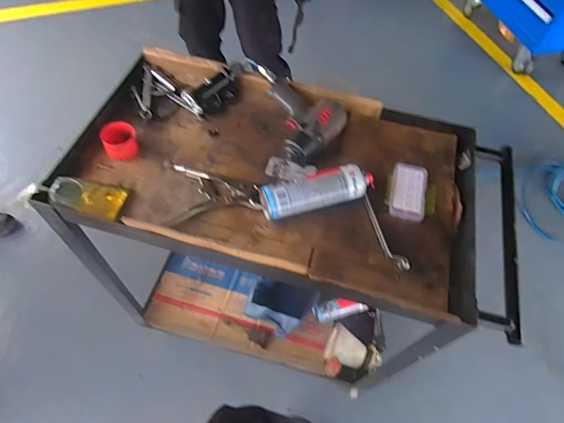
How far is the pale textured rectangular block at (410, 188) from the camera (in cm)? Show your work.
Edges: (407, 163), (407, 220)
Actual span: about 11.4 cm
Span in the image = 220 - 163 = 57 px
Focal length: about 390 px
Distance = focal length * actual span / span in the image = 390 * 11.4 / 57 = 78.0 cm
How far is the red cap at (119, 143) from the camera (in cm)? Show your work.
Edges: (99, 139), (137, 139)
Actual span: about 7.8 cm
Span in the image = 137 - 99 = 38 px
Distance = focal length * actual span / span in the image = 390 * 7.8 / 38 = 80.1 cm
